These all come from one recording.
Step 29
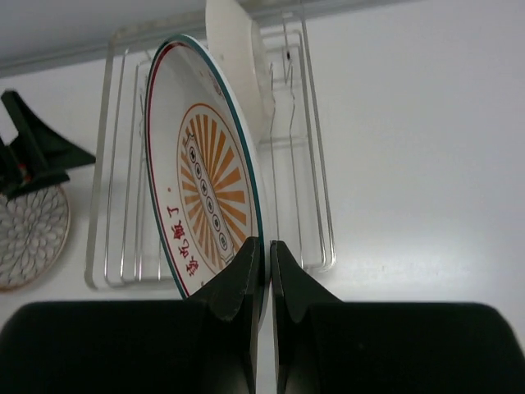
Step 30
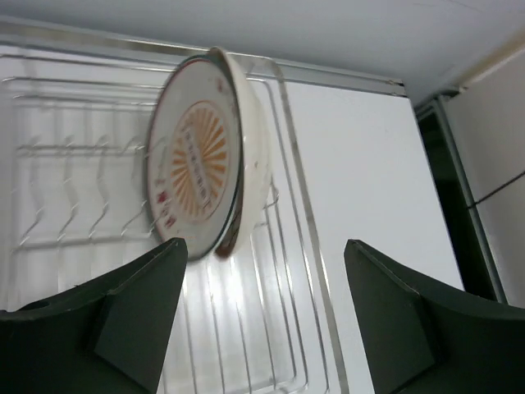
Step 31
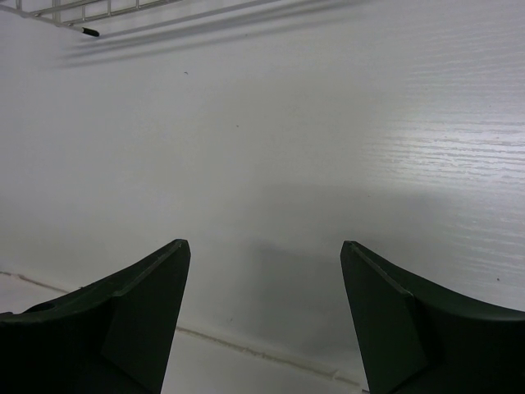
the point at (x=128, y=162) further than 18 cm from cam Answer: yes
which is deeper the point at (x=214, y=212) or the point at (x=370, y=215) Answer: the point at (x=214, y=212)
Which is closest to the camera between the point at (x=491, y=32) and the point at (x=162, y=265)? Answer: the point at (x=162, y=265)
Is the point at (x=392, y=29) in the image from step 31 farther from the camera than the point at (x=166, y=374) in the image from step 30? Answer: no
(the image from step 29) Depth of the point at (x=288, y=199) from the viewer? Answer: 48.1 cm
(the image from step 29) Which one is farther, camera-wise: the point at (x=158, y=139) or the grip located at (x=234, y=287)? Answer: the point at (x=158, y=139)
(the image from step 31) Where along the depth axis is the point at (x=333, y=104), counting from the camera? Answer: 20.6 cm
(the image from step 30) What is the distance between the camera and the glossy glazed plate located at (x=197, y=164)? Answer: 31.4 cm
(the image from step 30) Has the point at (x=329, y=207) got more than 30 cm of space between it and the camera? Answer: yes
